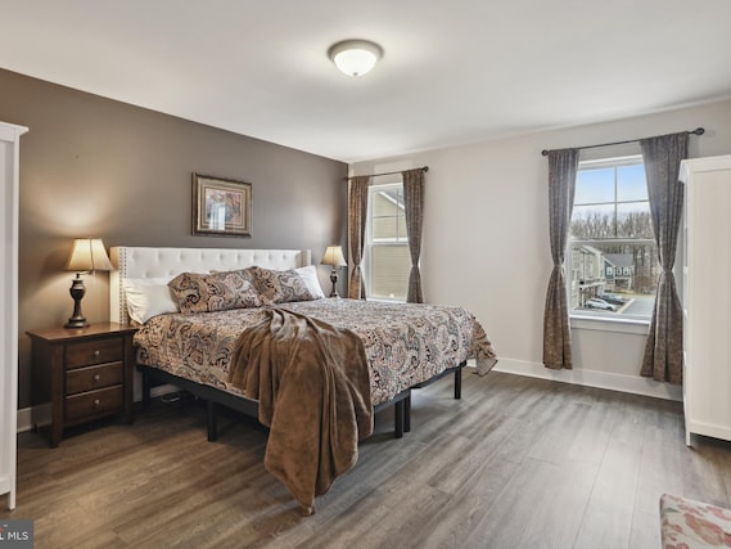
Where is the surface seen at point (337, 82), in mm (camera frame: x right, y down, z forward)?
(-217, -1458, 3213)

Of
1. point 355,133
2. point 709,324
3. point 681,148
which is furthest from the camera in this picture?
point 355,133

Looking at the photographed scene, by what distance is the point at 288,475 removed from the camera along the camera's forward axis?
6.51 feet

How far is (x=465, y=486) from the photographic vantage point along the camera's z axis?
7.48ft

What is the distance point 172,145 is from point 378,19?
242 centimetres

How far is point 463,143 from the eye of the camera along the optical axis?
4.84m

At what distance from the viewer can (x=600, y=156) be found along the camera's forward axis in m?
4.04

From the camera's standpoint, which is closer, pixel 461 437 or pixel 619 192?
pixel 461 437

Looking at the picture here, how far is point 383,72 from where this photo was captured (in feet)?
9.95

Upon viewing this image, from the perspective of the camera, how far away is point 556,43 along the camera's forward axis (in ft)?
8.60

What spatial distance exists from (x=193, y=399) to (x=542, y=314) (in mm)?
3497

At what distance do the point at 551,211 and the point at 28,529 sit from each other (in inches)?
175

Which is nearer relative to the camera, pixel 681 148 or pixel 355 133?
pixel 681 148

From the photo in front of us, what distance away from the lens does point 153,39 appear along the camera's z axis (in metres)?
2.53

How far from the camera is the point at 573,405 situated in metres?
3.57

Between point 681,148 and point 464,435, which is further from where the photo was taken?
point 681,148

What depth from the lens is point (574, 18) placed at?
92.9 inches

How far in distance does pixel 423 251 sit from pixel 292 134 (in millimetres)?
2059

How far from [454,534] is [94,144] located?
3704 millimetres

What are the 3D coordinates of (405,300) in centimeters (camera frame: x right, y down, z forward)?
(51, 33, 550)

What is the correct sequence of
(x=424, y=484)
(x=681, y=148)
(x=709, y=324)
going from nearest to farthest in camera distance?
(x=424, y=484) → (x=709, y=324) → (x=681, y=148)

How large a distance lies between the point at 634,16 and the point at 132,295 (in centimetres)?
378

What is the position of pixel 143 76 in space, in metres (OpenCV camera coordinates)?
(-1.62, -1.44, 3.05)
